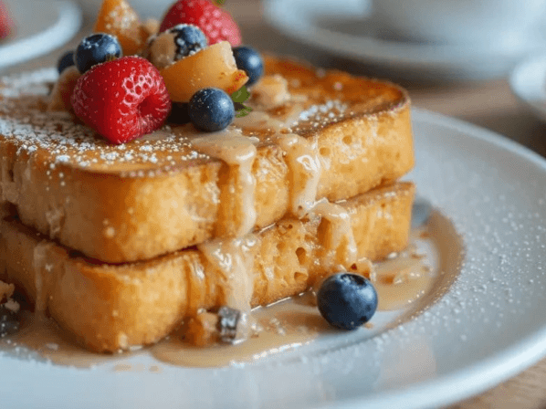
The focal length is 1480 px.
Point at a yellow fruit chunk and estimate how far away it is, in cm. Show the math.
Location: (204, 72)
Endpoints: (165, 82), (235, 64)
Span in pixels = sqrt((235 - 165)^2 + (82 - 64)^2) = 72 px
Physical span: about 1.9 cm
Depth = focal length * physical span / span in pixels = 1480 * 1.9 / 72 = 39.1 cm
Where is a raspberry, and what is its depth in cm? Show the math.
Location: (121, 99)
Endpoints: (70, 99), (171, 100)
Span in pixels = sqrt((171 - 70)^2 + (100 - 99)^2) = 101 px
Physical span: about 2.5 cm
Depth = focal length * physical span / span in pixels = 1480 * 2.5 / 101 = 36.6 cm
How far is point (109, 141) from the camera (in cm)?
38.3
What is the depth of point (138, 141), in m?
0.384
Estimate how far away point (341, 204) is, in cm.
40.4
